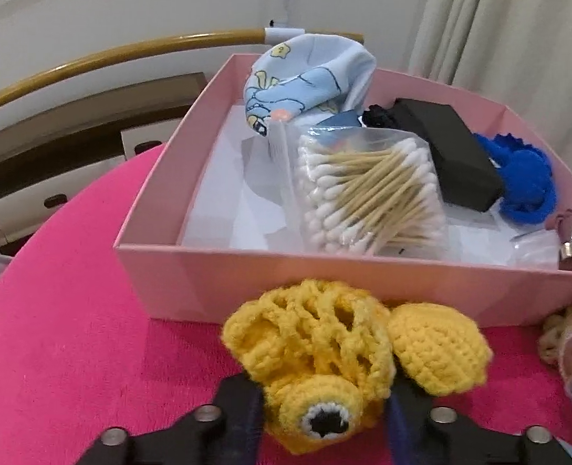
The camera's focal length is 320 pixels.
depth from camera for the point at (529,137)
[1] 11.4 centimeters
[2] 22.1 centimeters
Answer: [2] 22.1 centimeters
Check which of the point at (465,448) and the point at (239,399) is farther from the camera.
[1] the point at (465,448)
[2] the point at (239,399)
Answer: [2] the point at (239,399)
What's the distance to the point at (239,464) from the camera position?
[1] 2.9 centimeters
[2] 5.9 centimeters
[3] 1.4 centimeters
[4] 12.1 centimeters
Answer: [2] 5.9 centimeters
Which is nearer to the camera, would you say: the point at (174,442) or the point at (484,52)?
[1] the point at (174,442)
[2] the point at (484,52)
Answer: [1] the point at (174,442)
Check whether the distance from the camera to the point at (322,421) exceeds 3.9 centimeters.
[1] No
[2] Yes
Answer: [2] Yes
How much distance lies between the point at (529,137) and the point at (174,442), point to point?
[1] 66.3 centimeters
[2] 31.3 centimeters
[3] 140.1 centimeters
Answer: [2] 31.3 centimeters
